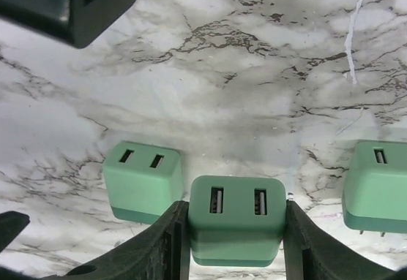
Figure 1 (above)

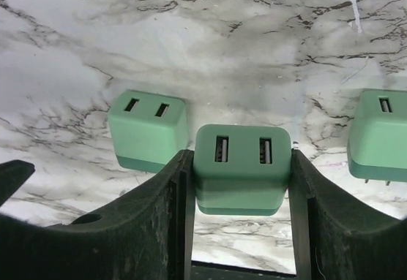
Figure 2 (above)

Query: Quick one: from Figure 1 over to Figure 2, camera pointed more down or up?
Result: Down.
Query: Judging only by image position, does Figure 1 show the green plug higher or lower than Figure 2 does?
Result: Lower.
